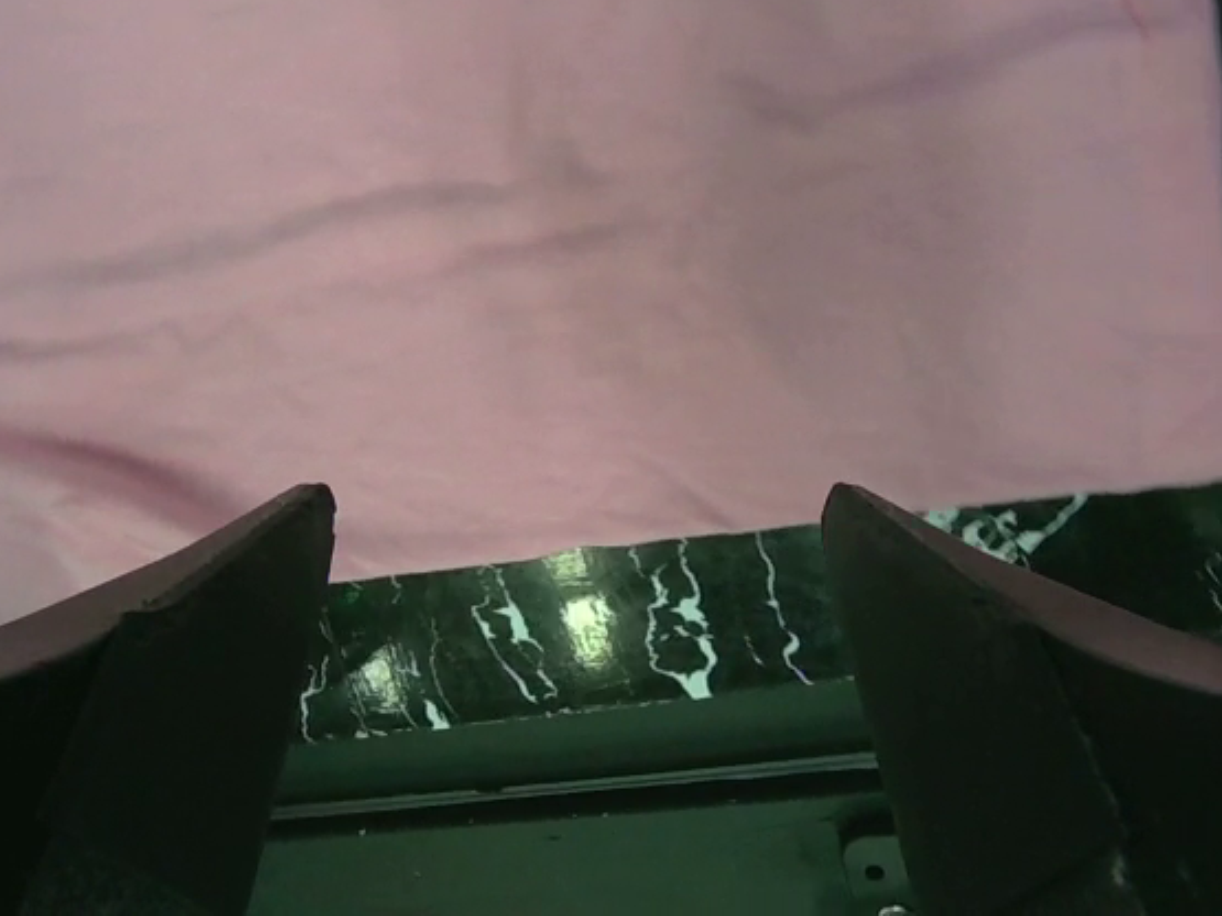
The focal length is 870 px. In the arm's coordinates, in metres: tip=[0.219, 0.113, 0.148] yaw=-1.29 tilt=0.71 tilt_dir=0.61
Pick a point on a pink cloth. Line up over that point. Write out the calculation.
Pink cloth: at (540, 205)
Where the gripper would land: (695, 371)
Offset right in the picture ≈ -0.050 m
Offset up in the picture ≈ 0.053 m
Picture right, in the arm's axes = (cos(yaw), sin(yaw)) = (cos(-1.29), sin(-1.29)) = (0.277, -0.961)
Picture up, in the arm's axes = (-sin(yaw), cos(yaw)) = (0.961, 0.277)
Move = offset right * picture right + offset up * picture up = -0.050 * (0.277, -0.961) + 0.053 * (0.961, 0.277) = (0.037, 0.063) m
Goal = tip + move = (0.219, 0.113) + (0.037, 0.063) = (0.256, 0.176) m
Distance to move = sqrt(0.037^2 + 0.063^2) = 0.073 m
Lined up to begin with (within 0.02 m)? 0.073 >= 0.02, so no
